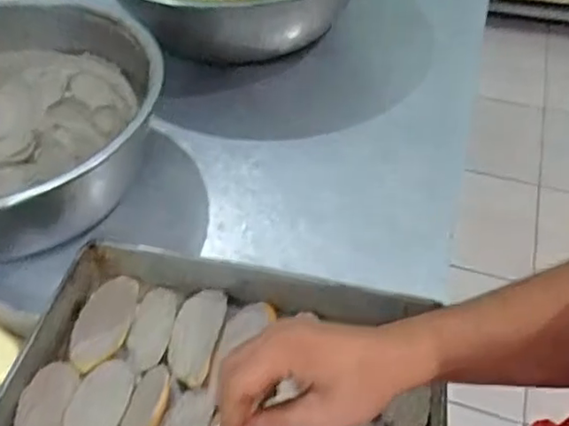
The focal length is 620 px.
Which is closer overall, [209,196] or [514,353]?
[514,353]

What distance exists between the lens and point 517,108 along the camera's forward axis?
1.990 metres

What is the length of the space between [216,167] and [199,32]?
0.654 feet

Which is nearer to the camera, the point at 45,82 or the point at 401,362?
the point at 401,362

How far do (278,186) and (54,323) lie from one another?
0.300 metres

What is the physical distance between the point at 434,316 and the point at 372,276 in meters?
0.257

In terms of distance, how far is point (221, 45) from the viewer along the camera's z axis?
86.5 centimetres

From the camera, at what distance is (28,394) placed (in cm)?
55.0

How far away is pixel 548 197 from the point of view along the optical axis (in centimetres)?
179.3

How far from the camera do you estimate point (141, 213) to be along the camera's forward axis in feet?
2.382

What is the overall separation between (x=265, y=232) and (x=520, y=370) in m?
0.337

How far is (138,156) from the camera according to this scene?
0.774 m

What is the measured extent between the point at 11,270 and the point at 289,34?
0.509 m

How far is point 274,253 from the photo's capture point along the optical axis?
0.688 m

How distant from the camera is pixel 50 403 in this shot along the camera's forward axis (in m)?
0.552

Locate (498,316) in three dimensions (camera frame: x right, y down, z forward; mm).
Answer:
(149, 72, 440)

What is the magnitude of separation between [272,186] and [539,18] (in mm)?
1824

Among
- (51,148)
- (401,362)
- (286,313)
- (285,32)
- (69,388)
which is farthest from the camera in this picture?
(285,32)

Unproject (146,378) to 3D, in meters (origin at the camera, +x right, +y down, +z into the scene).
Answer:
(-0.128, 0.153, 0.580)

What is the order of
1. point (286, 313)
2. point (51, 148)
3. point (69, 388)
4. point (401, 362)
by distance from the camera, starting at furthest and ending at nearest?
point (51, 148) → point (286, 313) → point (69, 388) → point (401, 362)

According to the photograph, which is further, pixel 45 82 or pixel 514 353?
pixel 45 82

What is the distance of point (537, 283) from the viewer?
1.501 ft

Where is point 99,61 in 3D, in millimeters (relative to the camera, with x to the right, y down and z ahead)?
(-246, -202, 809)
